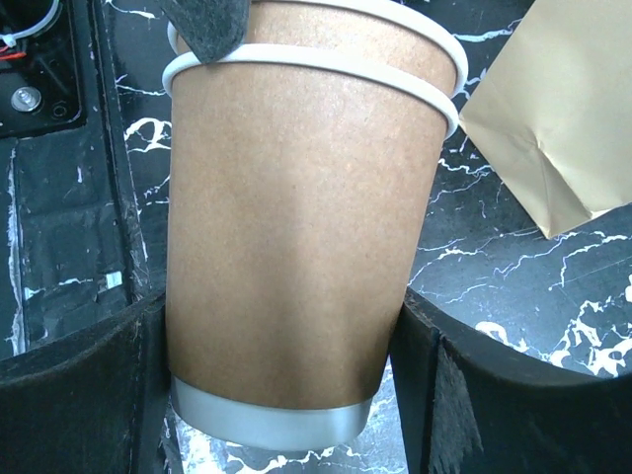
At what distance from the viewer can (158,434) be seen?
119mm

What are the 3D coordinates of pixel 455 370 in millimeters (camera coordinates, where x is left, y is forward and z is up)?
(-27, 82, -26)

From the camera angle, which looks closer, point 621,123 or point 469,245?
point 621,123

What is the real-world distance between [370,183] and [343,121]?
15mm

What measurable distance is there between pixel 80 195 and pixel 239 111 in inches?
9.50

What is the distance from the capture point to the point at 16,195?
0.283m

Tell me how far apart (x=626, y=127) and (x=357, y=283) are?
190 mm

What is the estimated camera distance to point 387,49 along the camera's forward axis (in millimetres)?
93

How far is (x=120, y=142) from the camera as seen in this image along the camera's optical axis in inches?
11.76

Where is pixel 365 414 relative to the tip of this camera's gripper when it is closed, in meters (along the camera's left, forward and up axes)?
(-0.025, -0.033, -0.029)

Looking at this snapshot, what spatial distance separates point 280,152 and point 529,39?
0.205 meters

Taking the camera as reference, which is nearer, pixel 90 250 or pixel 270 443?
pixel 270 443

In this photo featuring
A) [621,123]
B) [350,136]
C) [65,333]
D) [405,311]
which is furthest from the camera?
[65,333]

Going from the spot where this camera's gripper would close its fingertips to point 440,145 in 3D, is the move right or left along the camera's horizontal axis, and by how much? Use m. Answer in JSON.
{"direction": "right", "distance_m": 0.045}

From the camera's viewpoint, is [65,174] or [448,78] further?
[65,174]

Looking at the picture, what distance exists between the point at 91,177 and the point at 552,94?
293mm

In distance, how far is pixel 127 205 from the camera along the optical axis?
0.287 m

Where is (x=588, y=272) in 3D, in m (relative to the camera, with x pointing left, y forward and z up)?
(-0.188, 0.298, -0.024)

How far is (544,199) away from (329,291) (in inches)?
9.48

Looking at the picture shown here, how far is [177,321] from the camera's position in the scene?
11.0 cm

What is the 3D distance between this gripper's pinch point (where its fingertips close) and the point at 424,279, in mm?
161

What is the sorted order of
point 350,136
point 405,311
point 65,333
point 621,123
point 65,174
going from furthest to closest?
point 65,174 > point 65,333 > point 621,123 > point 405,311 > point 350,136

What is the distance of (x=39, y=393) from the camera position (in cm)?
6.4

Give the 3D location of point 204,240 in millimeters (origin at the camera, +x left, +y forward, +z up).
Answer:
(26, 101, -1)

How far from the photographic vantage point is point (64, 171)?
292 millimetres

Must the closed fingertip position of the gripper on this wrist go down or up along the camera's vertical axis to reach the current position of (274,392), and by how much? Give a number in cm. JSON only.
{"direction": "down", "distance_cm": 1.8}

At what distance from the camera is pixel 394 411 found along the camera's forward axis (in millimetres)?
262
